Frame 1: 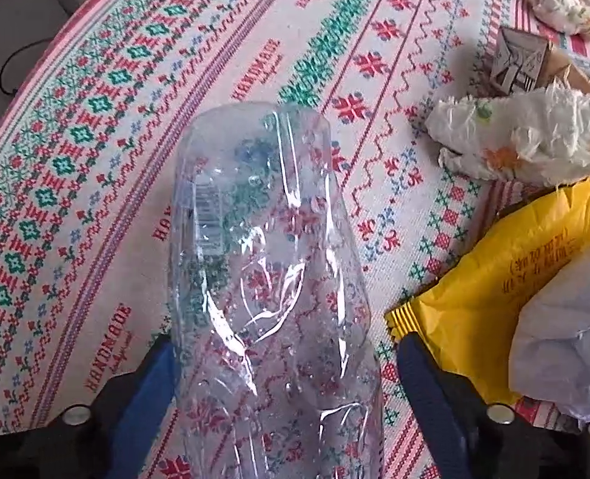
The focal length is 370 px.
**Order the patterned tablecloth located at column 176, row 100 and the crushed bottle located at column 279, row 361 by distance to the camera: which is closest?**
The crushed bottle

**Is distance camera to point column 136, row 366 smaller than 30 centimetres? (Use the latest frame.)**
Yep

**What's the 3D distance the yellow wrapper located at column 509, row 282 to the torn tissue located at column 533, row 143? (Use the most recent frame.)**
5.4 centimetres

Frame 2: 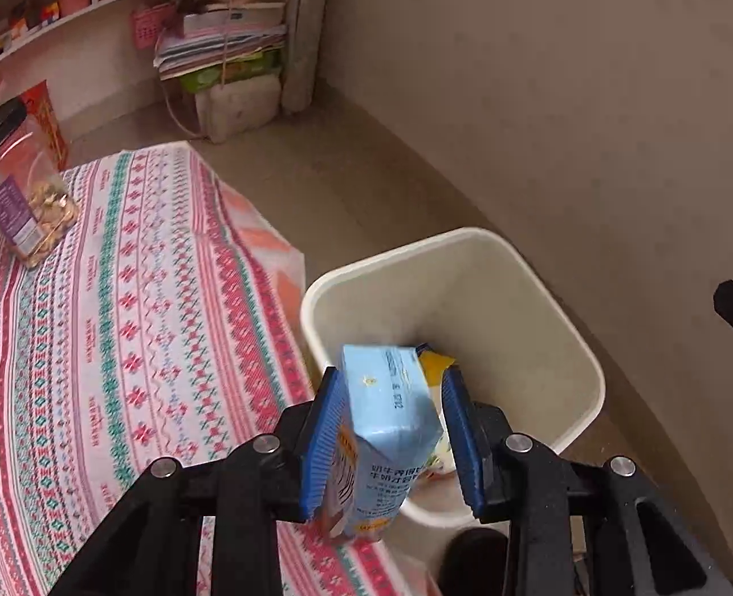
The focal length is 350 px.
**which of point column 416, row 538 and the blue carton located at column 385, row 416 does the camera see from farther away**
Point column 416, row 538

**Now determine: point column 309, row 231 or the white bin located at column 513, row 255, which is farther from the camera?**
Point column 309, row 231

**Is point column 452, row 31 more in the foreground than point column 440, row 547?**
Nope

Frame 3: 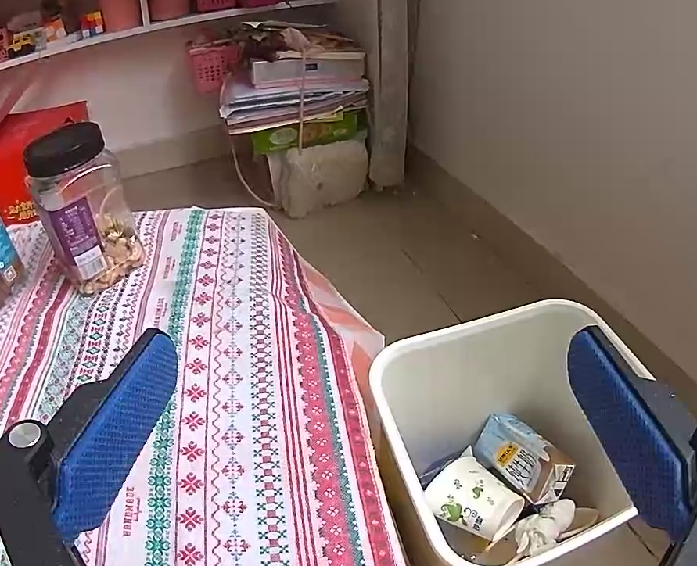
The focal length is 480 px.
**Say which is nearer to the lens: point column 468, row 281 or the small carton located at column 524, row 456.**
The small carton located at column 524, row 456

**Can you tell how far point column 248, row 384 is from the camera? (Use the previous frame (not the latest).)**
23.9 centimetres

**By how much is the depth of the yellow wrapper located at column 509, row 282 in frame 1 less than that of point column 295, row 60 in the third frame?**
79.6 centimetres

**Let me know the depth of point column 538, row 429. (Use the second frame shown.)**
34.3 centimetres

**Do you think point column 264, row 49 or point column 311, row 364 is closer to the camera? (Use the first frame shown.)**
Point column 311, row 364

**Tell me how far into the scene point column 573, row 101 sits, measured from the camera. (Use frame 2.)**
37.6 centimetres

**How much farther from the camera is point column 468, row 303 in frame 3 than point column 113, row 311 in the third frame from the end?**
69.3 centimetres

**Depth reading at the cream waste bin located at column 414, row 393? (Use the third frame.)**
44.7 centimetres

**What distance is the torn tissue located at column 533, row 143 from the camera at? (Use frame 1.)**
11.3 centimetres

